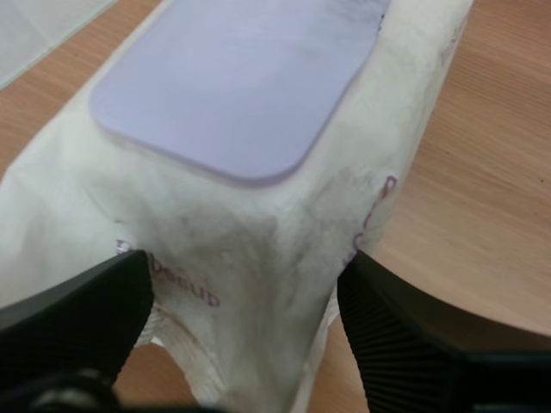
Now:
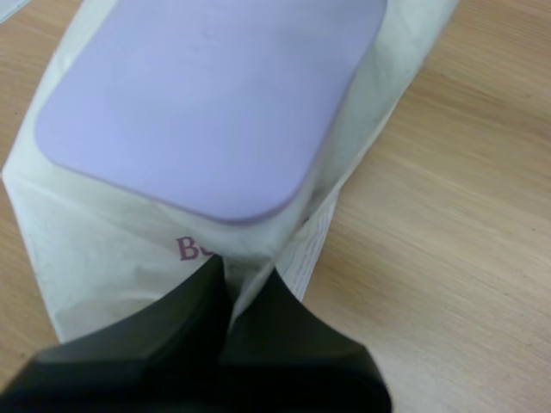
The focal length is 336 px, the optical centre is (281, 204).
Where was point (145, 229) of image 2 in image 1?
hidden
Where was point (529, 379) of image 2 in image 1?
out of view
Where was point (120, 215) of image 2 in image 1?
hidden
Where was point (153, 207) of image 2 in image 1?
hidden
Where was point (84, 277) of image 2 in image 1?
hidden
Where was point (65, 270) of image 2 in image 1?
hidden
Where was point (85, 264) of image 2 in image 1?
hidden
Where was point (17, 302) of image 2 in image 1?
out of view
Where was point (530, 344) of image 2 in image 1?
out of view
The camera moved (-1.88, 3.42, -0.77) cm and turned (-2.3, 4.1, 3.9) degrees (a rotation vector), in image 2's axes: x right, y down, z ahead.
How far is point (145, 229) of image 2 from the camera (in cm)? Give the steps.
In image 1: hidden, so can't triangulate
Estimated depth ≈ 14.9 cm
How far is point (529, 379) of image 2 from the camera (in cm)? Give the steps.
In image 1: out of view, so can't triangulate
Estimated depth ≈ 13.4 cm
